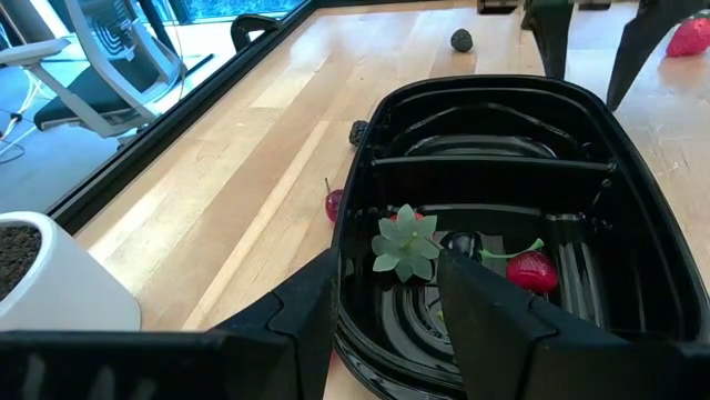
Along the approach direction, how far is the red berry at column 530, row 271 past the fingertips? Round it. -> Approximately 7 centimetres.
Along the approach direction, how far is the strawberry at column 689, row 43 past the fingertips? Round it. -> Approximately 28 centimetres.
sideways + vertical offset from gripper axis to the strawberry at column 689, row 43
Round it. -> Right 30 centimetres; up 8 centimetres.
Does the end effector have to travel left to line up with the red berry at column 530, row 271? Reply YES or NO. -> NO.
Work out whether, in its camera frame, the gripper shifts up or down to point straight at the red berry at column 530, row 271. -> Down.
